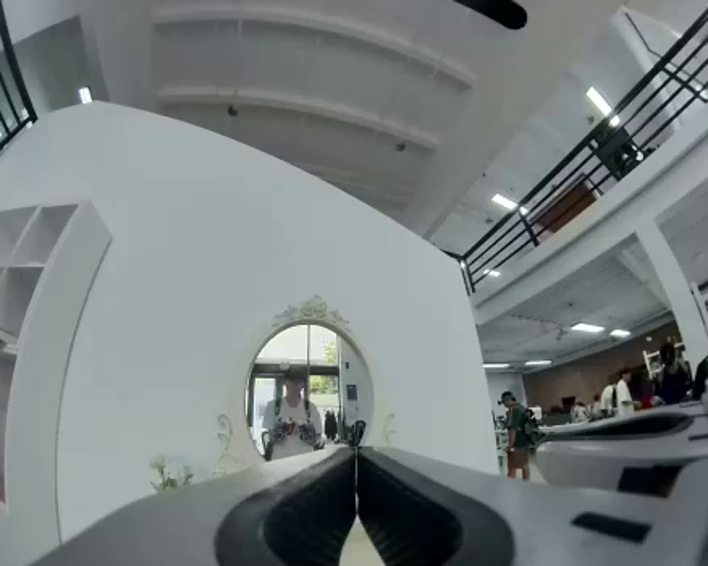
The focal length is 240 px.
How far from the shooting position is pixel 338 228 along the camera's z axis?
1274 mm

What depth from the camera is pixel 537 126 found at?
3564 mm

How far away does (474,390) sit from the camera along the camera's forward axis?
3.322 feet

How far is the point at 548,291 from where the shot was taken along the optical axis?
2.57 meters

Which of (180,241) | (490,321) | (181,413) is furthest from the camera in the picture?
(490,321)

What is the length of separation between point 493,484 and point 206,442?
868mm

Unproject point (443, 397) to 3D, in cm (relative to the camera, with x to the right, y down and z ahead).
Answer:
(38.9, 48.0, 93.0)

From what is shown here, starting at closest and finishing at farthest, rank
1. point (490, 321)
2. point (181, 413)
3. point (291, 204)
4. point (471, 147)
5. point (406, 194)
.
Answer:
1. point (181, 413)
2. point (291, 204)
3. point (490, 321)
4. point (471, 147)
5. point (406, 194)

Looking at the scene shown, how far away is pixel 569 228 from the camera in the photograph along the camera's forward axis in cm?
227.4

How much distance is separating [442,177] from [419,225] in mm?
1083

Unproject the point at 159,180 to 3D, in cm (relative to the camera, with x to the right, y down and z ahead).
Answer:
(-108.7, -62.2, 114.3)

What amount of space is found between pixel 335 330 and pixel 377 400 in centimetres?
31.4

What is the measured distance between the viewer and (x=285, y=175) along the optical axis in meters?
1.41

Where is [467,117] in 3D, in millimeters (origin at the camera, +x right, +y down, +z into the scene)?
(2009, -3049, 3853)

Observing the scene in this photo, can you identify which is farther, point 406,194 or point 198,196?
point 406,194

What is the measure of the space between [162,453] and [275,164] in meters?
1.58

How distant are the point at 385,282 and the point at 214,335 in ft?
2.56

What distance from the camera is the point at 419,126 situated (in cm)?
413.3

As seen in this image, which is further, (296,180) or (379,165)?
(379,165)

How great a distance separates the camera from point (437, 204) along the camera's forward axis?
4.70m

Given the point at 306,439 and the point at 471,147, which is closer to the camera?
the point at 306,439

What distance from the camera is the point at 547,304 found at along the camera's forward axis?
287.1cm

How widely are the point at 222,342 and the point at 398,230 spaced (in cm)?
110.7
